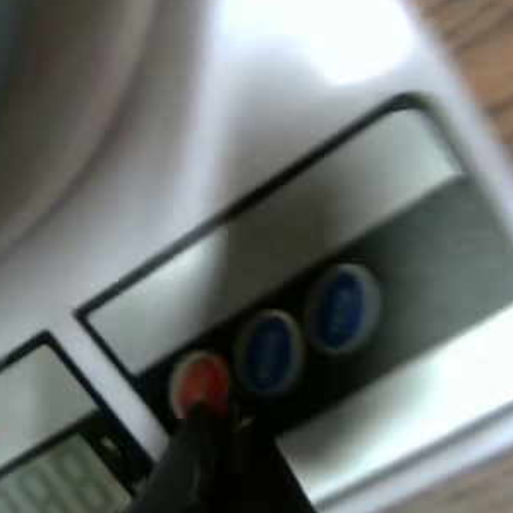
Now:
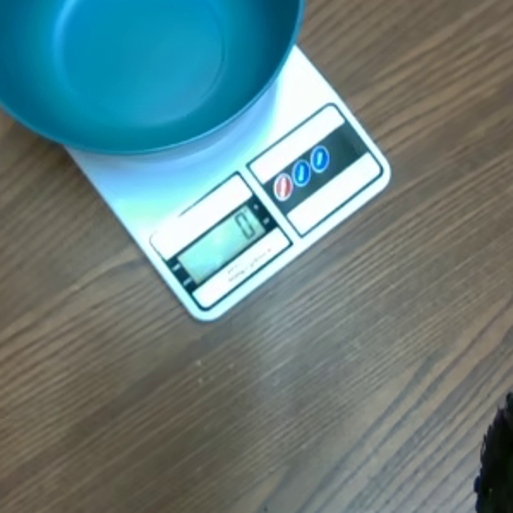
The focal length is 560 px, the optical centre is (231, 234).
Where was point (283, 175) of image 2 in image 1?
[204, 357]
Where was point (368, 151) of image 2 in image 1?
out of view
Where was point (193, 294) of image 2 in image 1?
out of view
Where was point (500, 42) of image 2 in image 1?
out of view
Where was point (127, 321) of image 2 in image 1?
out of view
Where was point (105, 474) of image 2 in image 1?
out of view
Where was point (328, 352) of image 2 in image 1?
out of view
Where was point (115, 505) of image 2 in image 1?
out of view
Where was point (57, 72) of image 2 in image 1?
out of view
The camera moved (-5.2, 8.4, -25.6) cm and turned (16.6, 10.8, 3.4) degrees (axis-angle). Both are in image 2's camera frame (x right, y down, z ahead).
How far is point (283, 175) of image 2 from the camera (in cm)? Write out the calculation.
Same point in image 1: (204, 357)
Lens distortion: small
Corrected for the turn = (204, 357) rotated by (-16.6, -10.8, -3.4) degrees = (99, 556)
Parallax in y = 556 − 175 = 381 px
Pixels from centre = 556 − 234 = 322 px
Depth = (focal length × move down − pixels from centre × move ahead) ÷ parallax = (560 × 8.4 − 322 × (-25.6)) ÷ 381 = (4704 − (-8243.2)) ÷ 381 = 12947.2 ÷ 381 = 34.0 cm
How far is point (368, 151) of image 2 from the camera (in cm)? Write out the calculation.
Same point in image 1: out of view, so can't triangulate
Estimated depth ≈ 34.5 cm
